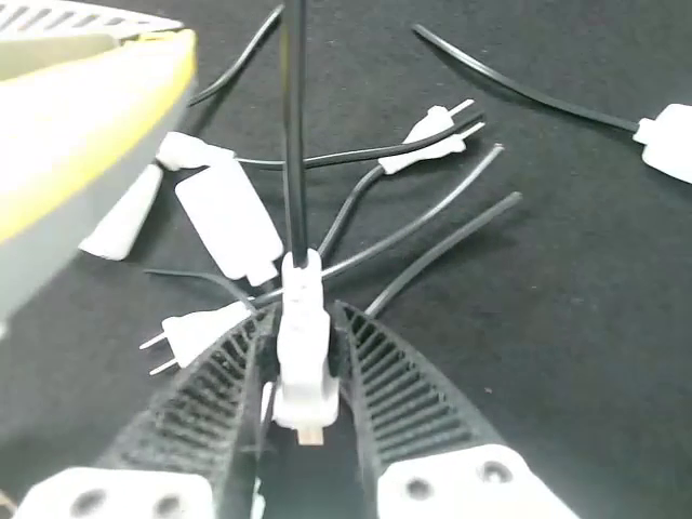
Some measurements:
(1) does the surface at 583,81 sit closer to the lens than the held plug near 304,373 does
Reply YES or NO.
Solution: NO.
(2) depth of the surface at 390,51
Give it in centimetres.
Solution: 26.6 cm.
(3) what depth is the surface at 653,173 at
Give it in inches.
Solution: 9.4 in.
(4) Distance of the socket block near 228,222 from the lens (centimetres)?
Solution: 21.5 cm.
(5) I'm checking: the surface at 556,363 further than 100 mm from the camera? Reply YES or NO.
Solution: YES.
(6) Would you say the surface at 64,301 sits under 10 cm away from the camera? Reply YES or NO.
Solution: NO.
